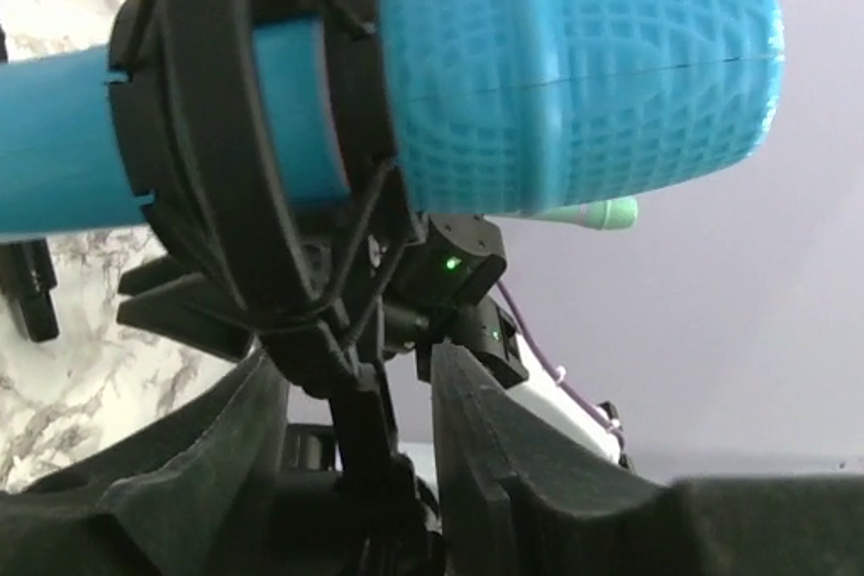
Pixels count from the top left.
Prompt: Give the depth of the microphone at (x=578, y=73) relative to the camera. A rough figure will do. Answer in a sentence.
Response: I'd say 94 millimeters.

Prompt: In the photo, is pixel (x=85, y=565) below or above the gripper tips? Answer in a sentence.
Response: In the photo, pixel (x=85, y=565) is below the gripper tips.

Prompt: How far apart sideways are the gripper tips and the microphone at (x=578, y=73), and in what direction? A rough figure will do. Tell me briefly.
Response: Should be 33 millimeters to the right.

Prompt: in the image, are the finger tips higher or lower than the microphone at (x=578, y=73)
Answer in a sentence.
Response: The finger tips are lower in the image.

